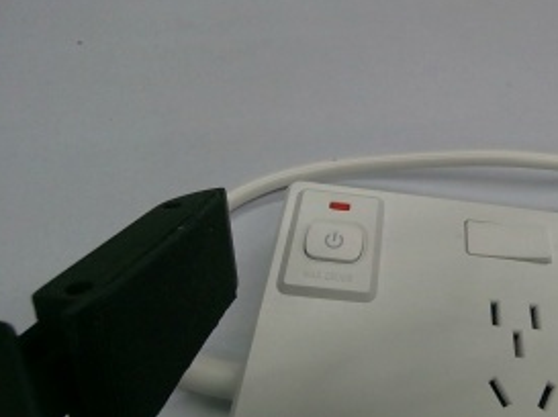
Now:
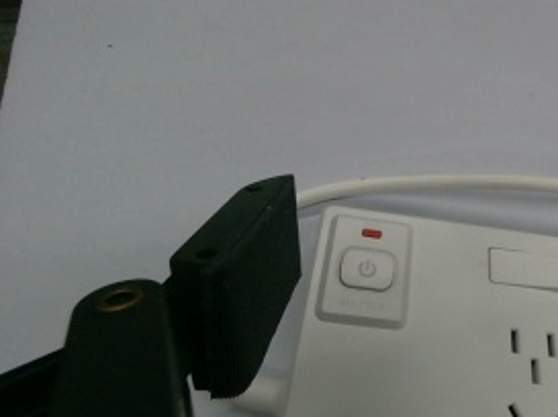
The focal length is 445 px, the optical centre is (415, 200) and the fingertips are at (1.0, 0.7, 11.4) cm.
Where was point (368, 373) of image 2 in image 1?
[333, 347]
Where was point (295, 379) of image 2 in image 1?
[250, 360]
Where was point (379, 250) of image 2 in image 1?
[347, 222]
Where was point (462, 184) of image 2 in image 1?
[438, 162]
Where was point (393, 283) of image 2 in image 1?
[362, 254]
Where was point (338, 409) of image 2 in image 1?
[297, 387]
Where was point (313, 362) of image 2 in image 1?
[272, 340]
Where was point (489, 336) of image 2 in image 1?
[467, 309]
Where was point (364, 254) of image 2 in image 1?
[331, 226]
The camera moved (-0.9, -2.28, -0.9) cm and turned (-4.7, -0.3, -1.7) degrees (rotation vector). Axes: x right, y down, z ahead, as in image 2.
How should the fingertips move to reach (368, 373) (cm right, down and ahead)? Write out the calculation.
Match in image 1: (333, 347)
Lens distortion: small
Without the rotation = (333, 347) rotated by (4.7, 0.3, 1.7) degrees = (334, 305)
Disparity in y = 305 − 373 = -68 px
Pixels from centre = 305 − 200 = 105 px
Depth = (focal length × move down − pixels from centre × move ahead) / disparity = (445 × (-2.28) − 105 × (-0.9)) / (-68) = (-1014.6 − (-94.5)) / (-68) = -920.1 / (-68) = 13.5 cm
Right of the camera = (x − centre x) × depth / focal length = (368 − 415) × 13.5 / 445 = -1.4 cm
Down from the camera = (y − centre y) × depth / focal length = (373 − 200) × 13.5 / 445 = 5.2 cm
Offset = (right, down, depth) − fingertips = (-1.4, 5.2, 13.5) − (1.0, 0.7, 11.4) = (-2.4, 4.5, 2.1) cm
Would the fingertips close on that exact spot? no
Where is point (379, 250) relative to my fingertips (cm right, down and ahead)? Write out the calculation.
Match in image 1: (347, 222)
Lens distortion: small
Without the rotation = (347, 222) rotated by (4.7, 0.3, 1.7) degrees = (349, 183)
Disparity in y = 183 − 250 = -67 px
Pixels from centre = 183 − 200 = -17 px
Depth = (focal length × move down − pixels from centre × move ahead) / disparity = (445 × (-2.28) − (-17) × (-0.9)) / (-67) = (-1014.6 − 15.3) / (-67) = -1029.9 / (-67) = 15.4 cm
Right of the camera = (x − centre x) × depth / focal length = (379 − 415) × 15.4 / 445 = -1.2 cm
Down from the camera = (y − centre y) × depth / focal length = (250 − 200) × 15.4 / 445 = 1.7 cm
Offset = (right, down, depth) − fingertips = (-1.2, 1.7, 15.4) − (1.0, 0.7, 11.4) = (-2.2, 1.0, 4.0) cm
Would the fingertips close on that exact spot? no
